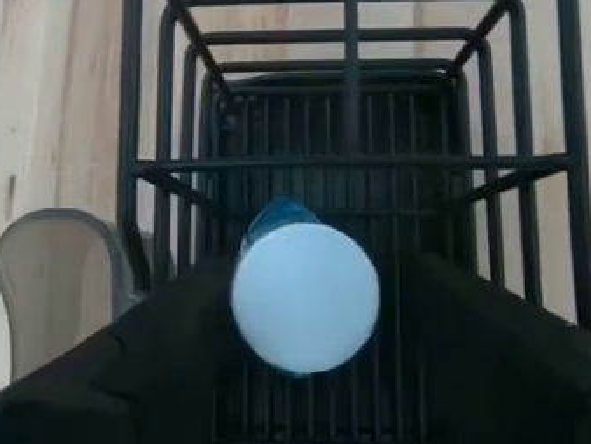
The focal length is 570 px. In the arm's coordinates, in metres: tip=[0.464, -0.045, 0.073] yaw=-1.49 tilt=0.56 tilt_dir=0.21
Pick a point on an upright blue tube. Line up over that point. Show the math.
Upright blue tube: at (305, 292)
Going straight down, the gripper lands at: (325, 277)
Error right in the image ≈ -0.003 m
Error up in the image ≈ -0.003 m
Image right, in the arm's axes = (cos(yaw), sin(yaw)) = (cos(-1.49), sin(-1.49)) = (0.081, -0.997)
Image up, in the arm's axes = (-sin(yaw), cos(yaw)) = (0.997, 0.081)
Move = error right × image right + error up × image up = -0.003 × (0.081, -0.997) + (-0.003) × (0.997, 0.081) = (-0.003, 0.003) m
New position = tip + move = (0.464, -0.045) + (-0.003, 0.003) = (0.461, -0.042) m
Length of the move = √((-0.003)² + 0.003²) = 0.004 m
Lined up before the move (within 0.02 m)? 0.004 < 0.02, so yes
